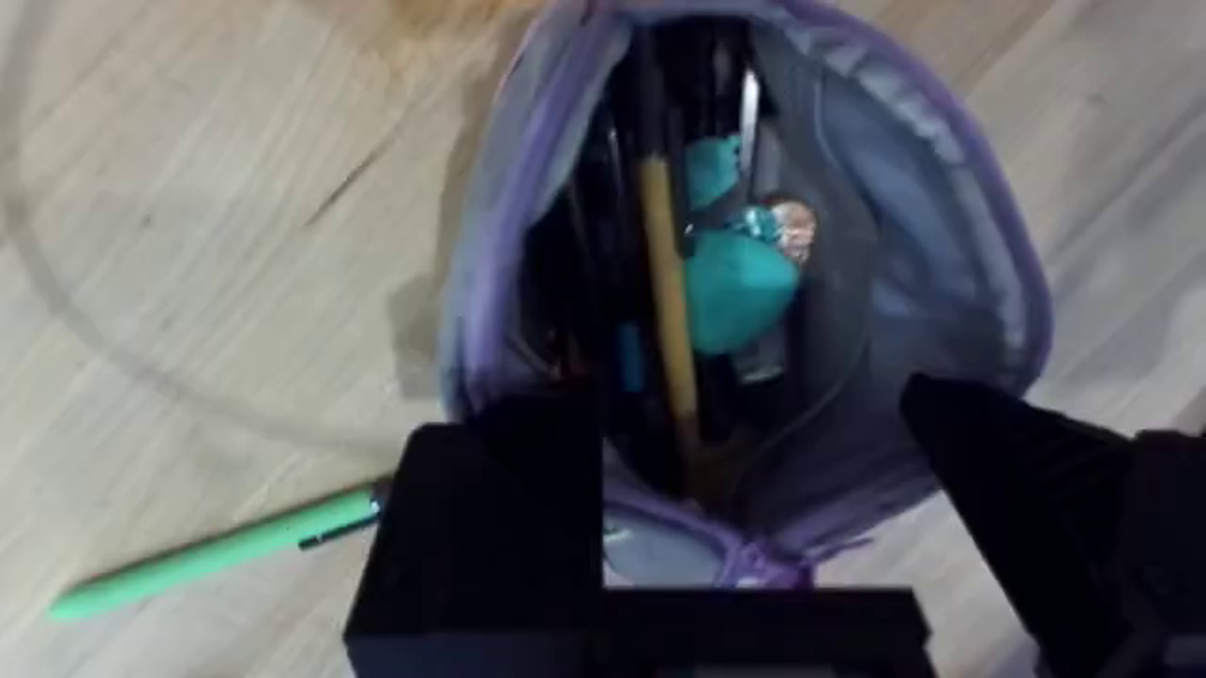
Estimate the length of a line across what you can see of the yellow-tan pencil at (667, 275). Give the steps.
True size ≈ 9.6 cm
Edge pixels: (653, 155), (687, 448)
Size in pixels = √((687 − 653)² + (448 − 155)²) = 295 px
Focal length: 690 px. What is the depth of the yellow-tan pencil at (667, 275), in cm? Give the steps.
Depth = focal length × true size / size in pixels = 690 × 9.6 / 295 = 22.5 cm
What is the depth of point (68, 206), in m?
0.203
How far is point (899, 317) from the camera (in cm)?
20.7
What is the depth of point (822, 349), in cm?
22.1
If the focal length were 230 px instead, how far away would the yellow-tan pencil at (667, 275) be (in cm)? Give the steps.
Depth = focal length × true size / size in pixels = 230 × 9.6 / 295 = 7.5 cm
